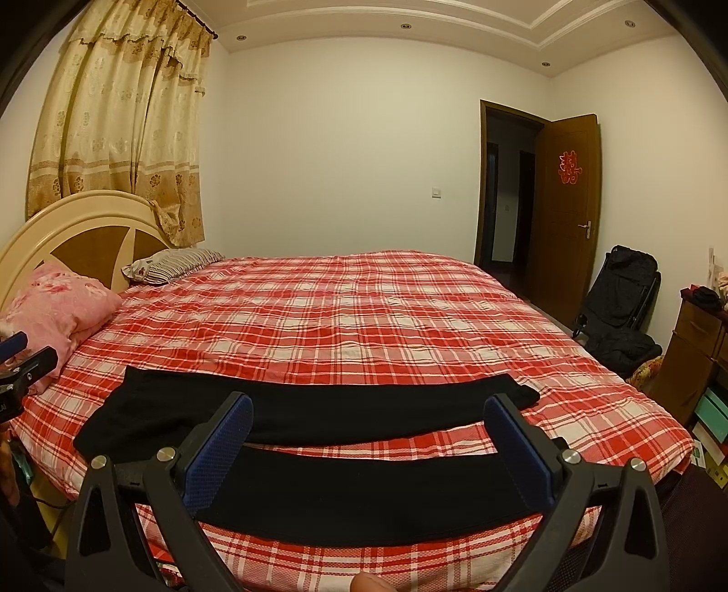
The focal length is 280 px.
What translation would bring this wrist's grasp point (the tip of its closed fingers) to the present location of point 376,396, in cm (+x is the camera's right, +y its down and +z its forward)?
(1.5, 11.2, 35.6)

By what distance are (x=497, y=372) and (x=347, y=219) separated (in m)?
2.10

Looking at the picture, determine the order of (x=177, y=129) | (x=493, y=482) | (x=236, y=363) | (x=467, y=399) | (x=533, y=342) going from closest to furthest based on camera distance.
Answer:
(x=493, y=482)
(x=467, y=399)
(x=236, y=363)
(x=533, y=342)
(x=177, y=129)

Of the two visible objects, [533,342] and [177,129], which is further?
[177,129]

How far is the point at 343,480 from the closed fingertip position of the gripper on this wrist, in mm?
248

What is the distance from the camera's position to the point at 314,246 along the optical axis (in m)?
2.43

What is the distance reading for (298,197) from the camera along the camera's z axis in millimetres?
2260

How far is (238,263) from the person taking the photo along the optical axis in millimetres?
1506

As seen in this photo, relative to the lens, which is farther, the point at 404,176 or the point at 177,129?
the point at 404,176

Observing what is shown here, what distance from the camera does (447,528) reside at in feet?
0.74

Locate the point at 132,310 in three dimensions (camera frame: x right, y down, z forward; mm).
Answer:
(-898, -12, 790)

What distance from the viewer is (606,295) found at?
1.55 meters

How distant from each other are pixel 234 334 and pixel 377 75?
253.7 cm

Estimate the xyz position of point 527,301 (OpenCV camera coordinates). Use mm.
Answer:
(1836, -136, 2828)

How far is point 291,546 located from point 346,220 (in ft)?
7.86

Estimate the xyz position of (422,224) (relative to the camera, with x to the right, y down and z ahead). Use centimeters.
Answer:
(49.7, -80.9, 241.5)

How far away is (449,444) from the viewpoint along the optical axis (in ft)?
1.19

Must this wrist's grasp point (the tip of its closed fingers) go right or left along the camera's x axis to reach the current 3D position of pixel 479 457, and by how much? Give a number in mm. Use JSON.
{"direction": "right", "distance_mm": 152}

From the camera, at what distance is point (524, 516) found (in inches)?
8.69

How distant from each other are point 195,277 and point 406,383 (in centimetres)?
116.0

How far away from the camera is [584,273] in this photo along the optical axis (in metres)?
1.89

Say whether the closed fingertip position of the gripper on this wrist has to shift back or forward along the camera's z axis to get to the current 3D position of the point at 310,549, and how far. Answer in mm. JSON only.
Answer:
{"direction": "forward", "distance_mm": 99}

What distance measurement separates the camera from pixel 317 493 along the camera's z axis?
289mm

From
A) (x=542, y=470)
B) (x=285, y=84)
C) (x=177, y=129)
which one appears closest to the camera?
(x=542, y=470)

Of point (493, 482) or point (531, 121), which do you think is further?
point (531, 121)

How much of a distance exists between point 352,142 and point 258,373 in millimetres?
2249

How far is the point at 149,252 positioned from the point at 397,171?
2034 millimetres
